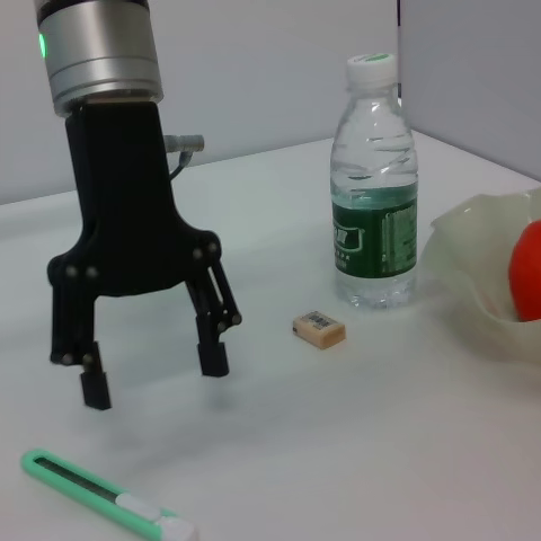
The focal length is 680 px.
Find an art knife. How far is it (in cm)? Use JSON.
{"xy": [105, 488], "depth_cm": 36.6}
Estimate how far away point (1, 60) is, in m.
0.820
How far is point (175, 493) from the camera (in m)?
0.366
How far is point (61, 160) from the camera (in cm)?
88.2
